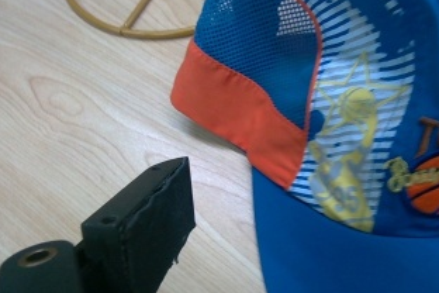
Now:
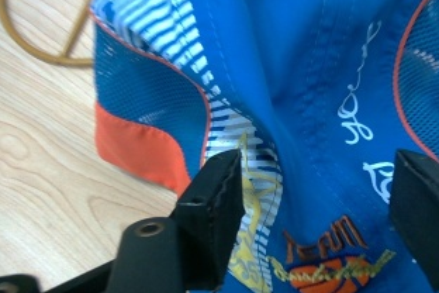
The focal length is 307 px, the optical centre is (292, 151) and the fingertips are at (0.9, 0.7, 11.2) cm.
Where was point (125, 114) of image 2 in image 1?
[219, 56]
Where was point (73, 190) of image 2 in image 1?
[129, 146]
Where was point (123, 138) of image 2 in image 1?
[207, 83]
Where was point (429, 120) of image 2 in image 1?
out of view
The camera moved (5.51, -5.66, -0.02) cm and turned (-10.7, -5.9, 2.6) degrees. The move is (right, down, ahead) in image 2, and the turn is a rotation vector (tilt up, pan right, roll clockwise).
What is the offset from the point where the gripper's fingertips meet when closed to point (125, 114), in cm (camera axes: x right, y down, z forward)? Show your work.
In image 1: (219, 56)
Lens distortion: small
With the camera's turn undone = (219, 56) rotated by (10.7, 5.9, -2.6) degrees = (242, -6)
Disparity in y = -6 − 114 = -120 px
Pixels from centre = -6 − 151 = -157 px
Depth = (focal length × move down − pixels from centre × move ahead) / disparity = (307 × (-5.66) − (-157) × (-0.02)) / (-120) = (-1737.62 − 3.14) / (-120) = -1740.76 / (-120) = 14.5 cm
Right of the camera = (x − centre x) × depth / focal length = (125 − 292) × 14.5 / 307 = -7.9 cm
Down from the camera = (y − centre y) × depth / focal length = (114 − 151) × 14.5 / 307 = -1.7 cm
Offset = (right, down, depth) − fingertips = (-7.9, -1.7, 14.5) − (0.9, 0.7, 11.2) = (-8.8, -2.4, 3.3) cm
Is that point where the fingertips would close? no
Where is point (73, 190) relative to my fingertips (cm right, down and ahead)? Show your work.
In image 1: (129, 146)
Lens distortion: small
With the camera's turn undone = (129, 146) rotated by (10.7, 5.9, -2.6) degrees = (164, 96)
Disparity in y = 96 − 190 = -94 px
Pixels from centre = 96 − 151 = -55 px
Depth = (focal length × move down − pixels from centre × move ahead) / disparity = (307 × (-5.66) − (-55) × (-0.02)) / (-94) = (-1737.62 − 1.1) / (-94) = -1738.72 / (-94) = 18.5 cm
Right of the camera = (x − centre x) × depth / focal length = (73 − 292) × 18.5 / 307 = -13.2 cm
Down from the camera = (y − centre y) × depth / focal length = (190 − 151) × 18.5 / 307 = 2.4 cm
Offset = (right, down, depth) − fingertips = (-13.2, 2.4, 18.5) − (0.9, 0.7, 11.2) = (-14.1, 1.7, 7.3) cm
Is that point where the fingertips would close? no
